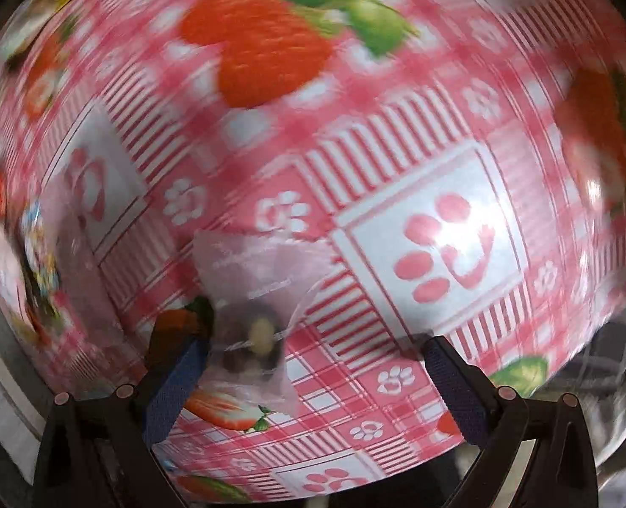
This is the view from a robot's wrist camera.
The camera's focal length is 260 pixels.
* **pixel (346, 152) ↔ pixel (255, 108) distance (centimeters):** 4.3
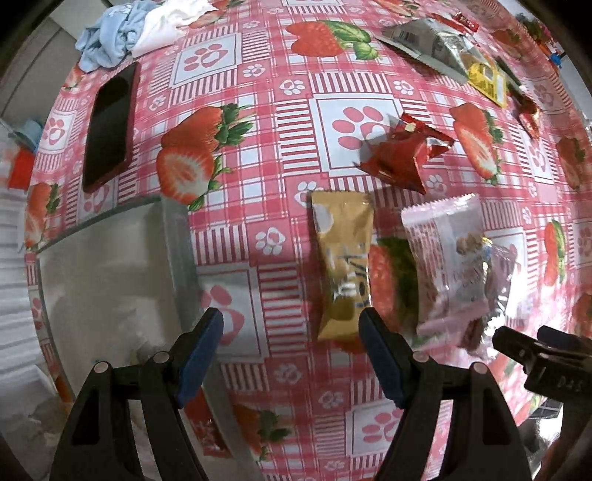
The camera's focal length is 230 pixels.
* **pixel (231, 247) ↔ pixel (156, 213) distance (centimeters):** 6.6
